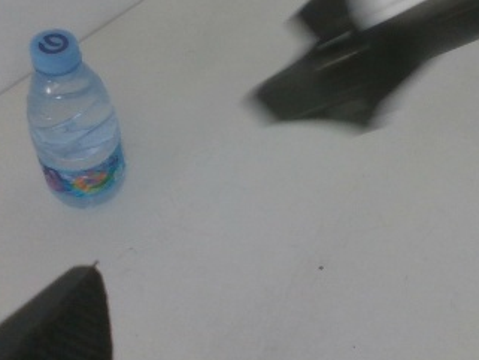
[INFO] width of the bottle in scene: 6 cm
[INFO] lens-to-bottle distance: 49 cm
